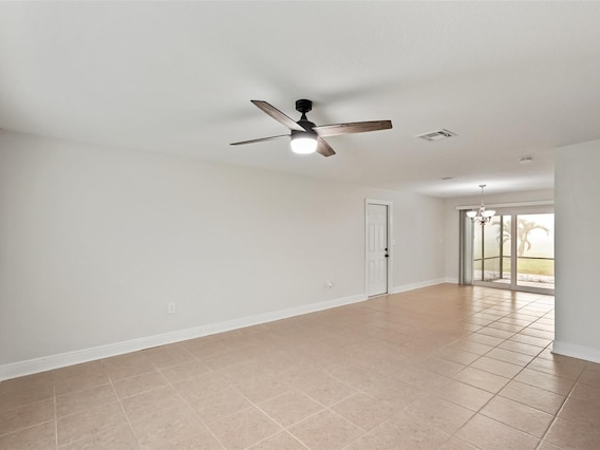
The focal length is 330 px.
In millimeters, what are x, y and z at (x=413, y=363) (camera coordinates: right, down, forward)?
(1220, 1487, 3459)

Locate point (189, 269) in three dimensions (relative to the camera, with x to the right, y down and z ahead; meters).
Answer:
(-1.47, 0.60, 4.39)

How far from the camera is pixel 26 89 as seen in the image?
234cm

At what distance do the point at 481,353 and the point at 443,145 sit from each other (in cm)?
245

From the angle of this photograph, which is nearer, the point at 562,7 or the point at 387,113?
the point at 562,7

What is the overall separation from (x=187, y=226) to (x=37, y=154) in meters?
1.70

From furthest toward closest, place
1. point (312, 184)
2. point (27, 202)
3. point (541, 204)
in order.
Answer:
point (541, 204)
point (312, 184)
point (27, 202)

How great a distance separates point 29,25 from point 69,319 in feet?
9.81

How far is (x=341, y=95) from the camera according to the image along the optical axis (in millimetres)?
2365

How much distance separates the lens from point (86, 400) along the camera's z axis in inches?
110

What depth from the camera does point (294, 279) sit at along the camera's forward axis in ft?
18.0

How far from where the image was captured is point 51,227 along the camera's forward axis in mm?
3496

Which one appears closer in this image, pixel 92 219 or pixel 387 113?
pixel 387 113

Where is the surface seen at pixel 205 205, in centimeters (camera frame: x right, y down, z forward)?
(-130, -27, 453)

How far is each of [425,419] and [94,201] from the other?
12.8 feet

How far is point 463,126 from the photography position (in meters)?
3.03

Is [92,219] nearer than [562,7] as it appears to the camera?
No

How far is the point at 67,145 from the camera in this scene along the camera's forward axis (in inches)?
141

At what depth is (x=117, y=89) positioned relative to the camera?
2332 mm

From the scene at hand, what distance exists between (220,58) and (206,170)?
278 cm

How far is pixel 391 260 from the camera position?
23.9ft

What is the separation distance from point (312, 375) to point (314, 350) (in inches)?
27.5

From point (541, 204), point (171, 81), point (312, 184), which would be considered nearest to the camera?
point (171, 81)
